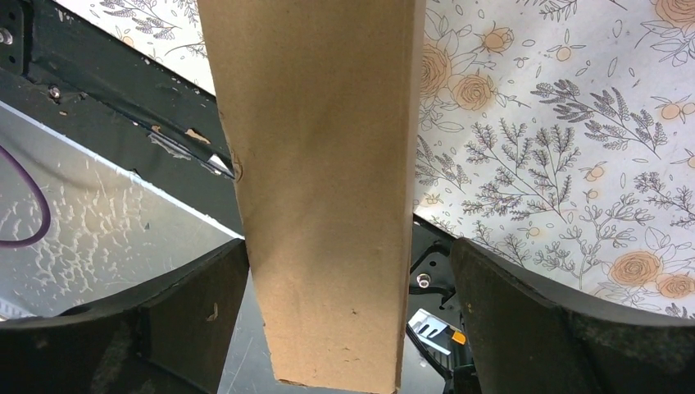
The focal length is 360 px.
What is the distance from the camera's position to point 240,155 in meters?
0.12

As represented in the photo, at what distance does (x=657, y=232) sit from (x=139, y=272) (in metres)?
0.54

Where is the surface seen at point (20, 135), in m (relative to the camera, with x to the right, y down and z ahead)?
(-0.350, -0.069, 0.371)

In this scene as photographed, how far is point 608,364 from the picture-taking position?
5.7 cm

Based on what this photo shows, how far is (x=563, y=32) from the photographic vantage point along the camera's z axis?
242 millimetres

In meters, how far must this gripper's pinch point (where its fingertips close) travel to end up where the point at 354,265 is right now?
0.01

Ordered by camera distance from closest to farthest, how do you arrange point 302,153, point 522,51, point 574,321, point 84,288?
point 574,321, point 302,153, point 522,51, point 84,288

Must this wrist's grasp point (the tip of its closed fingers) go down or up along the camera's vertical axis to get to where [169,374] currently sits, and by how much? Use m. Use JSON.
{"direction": "down", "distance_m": 0.023}

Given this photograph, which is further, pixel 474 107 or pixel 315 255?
pixel 474 107

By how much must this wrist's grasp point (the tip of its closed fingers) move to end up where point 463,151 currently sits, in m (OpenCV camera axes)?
(0.094, -0.059, 0.144)

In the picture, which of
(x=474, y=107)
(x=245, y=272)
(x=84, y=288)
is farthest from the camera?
(x=84, y=288)

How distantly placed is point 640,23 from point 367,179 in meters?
0.24

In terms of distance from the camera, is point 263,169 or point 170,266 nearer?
point 263,169

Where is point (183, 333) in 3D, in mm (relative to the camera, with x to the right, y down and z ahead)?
(-44, 35, 92)

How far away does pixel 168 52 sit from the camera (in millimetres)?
300

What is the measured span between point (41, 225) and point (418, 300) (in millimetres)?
453

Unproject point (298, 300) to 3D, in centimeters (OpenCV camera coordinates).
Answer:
(-2.2, 4.2, 14.9)

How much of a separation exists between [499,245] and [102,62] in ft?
1.30

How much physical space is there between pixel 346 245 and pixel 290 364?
75 millimetres

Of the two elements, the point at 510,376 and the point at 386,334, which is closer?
the point at 510,376

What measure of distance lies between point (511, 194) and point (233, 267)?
254mm

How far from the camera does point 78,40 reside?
1.016 ft

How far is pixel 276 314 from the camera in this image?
155 mm

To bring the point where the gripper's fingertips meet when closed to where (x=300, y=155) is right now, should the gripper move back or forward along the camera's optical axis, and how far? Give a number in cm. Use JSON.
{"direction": "back", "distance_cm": 3.0}

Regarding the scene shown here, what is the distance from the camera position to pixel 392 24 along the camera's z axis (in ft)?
0.32

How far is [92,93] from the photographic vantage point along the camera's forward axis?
0.33 metres

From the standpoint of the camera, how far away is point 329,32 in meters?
0.10
